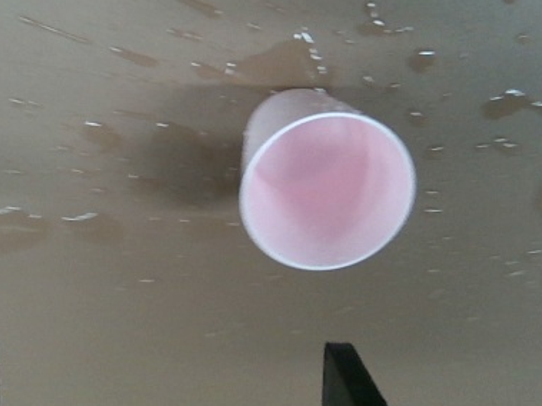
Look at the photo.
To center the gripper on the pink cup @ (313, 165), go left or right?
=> Hmm, right.
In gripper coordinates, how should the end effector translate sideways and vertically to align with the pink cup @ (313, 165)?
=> Move the gripper 80 mm to the right and 46 mm up.
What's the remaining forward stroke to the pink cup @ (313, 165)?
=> 173 mm or so.
